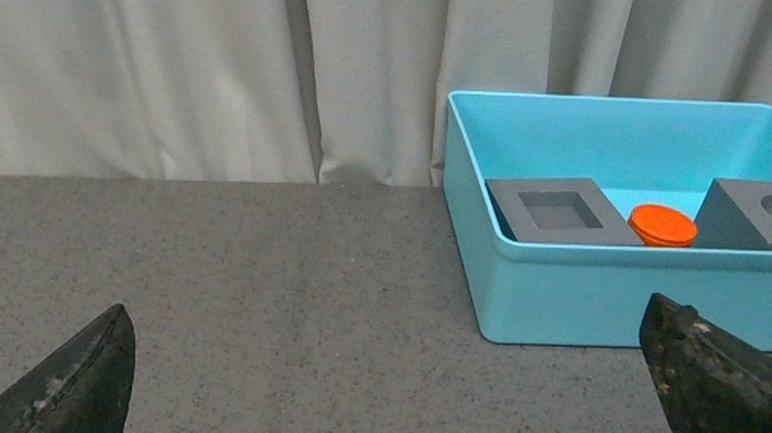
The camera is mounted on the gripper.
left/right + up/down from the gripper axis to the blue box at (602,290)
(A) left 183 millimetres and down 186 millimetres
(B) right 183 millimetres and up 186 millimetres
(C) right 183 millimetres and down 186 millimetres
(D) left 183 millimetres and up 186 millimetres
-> (C)
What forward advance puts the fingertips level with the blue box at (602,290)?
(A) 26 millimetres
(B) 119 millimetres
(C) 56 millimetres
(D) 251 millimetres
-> (D)
